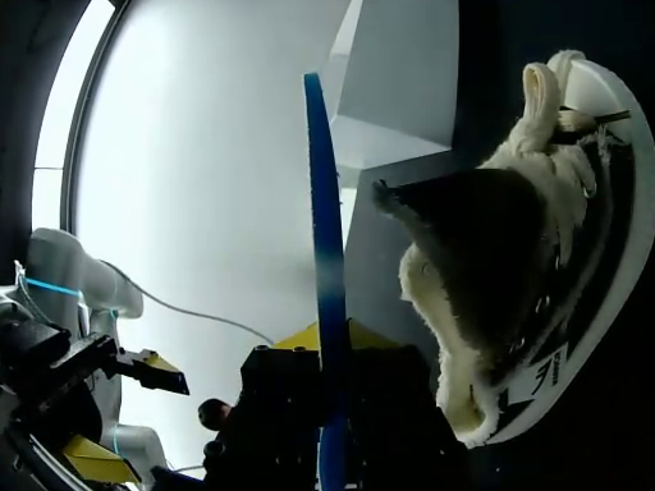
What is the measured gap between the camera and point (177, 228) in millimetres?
1501

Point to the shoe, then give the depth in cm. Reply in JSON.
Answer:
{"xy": [490, 269], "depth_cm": 7.3}

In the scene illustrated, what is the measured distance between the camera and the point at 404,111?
0.852ft

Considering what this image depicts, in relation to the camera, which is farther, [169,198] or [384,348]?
[169,198]

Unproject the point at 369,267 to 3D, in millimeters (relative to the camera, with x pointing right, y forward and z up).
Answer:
(78, 504, -42)

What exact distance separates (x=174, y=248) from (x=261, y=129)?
0.91m

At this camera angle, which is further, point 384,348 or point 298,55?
point 298,55

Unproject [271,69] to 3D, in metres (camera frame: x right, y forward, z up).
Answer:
(-0.335, 1.302, 1.008)

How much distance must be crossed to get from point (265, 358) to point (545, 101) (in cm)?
14.4

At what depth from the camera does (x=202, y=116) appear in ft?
4.46

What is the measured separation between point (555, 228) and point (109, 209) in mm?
2133

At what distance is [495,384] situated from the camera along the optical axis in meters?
0.09

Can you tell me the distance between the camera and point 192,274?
1536 millimetres

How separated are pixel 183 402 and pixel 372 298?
1.87 m

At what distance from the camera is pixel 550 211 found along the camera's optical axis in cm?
7.1

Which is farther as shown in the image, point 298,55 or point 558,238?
point 298,55

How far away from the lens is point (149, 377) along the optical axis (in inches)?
6.03

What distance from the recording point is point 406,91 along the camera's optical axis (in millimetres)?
254
